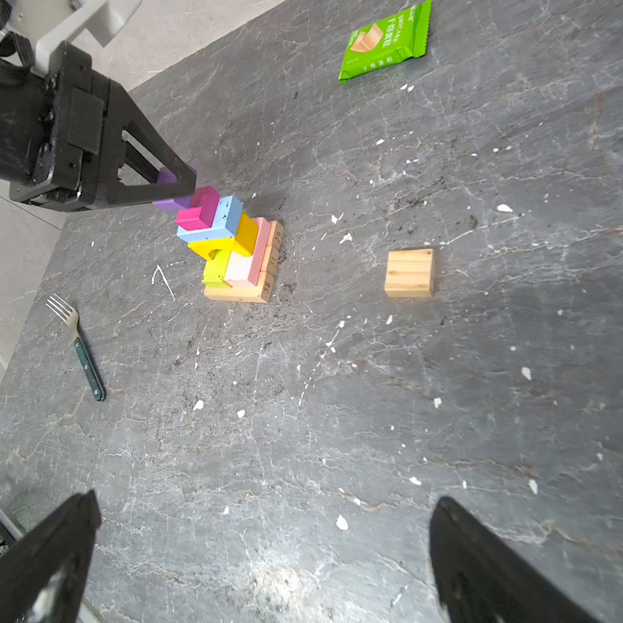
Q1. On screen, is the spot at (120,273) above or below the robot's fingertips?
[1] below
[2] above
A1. 2

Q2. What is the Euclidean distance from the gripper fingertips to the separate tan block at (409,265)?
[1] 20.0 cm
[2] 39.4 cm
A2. 1

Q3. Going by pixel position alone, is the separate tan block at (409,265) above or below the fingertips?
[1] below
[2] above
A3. 2

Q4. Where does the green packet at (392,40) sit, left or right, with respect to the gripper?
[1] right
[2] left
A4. 1

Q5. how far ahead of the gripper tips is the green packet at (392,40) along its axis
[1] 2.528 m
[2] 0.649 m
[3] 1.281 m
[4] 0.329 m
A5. 4

